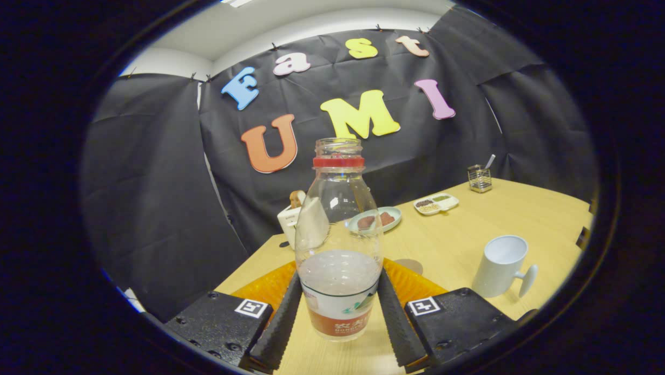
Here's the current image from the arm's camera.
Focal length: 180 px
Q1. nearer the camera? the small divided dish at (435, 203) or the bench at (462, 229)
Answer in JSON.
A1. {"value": "bench"}

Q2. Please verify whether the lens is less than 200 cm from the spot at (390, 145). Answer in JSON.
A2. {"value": true}

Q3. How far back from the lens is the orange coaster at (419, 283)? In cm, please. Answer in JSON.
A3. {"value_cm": 9.0}

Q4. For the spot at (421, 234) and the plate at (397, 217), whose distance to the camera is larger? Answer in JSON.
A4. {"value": "plate at (397, 217)"}

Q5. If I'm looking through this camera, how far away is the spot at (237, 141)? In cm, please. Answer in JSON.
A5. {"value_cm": 88.7}

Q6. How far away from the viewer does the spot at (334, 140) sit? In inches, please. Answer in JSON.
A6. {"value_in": 4.1}

